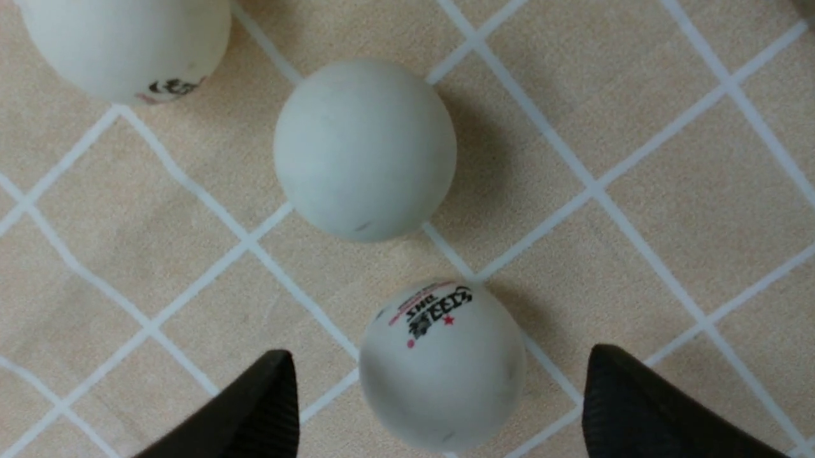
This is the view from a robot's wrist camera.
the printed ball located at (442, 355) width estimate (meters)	0.038
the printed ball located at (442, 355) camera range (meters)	0.122
